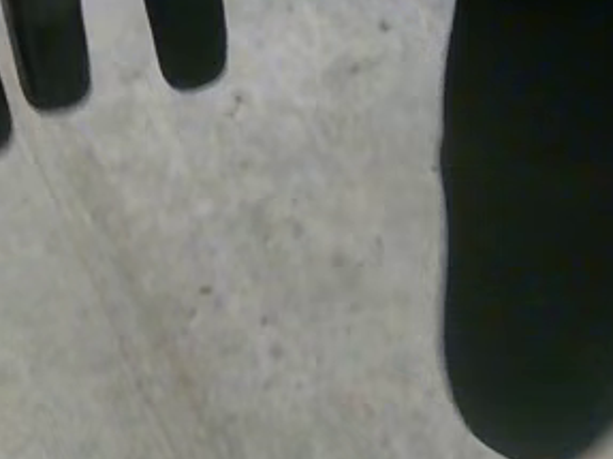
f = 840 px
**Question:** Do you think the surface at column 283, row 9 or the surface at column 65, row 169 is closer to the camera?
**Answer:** the surface at column 65, row 169

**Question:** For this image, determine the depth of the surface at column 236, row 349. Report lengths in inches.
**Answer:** 27.6 in

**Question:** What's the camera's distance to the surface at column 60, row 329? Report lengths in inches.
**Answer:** 25.4 in

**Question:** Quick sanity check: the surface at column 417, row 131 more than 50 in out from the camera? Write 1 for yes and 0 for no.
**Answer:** 0

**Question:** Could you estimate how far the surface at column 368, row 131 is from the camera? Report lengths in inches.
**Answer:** 32.4 in

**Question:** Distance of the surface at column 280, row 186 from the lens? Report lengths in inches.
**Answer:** 30.2 in

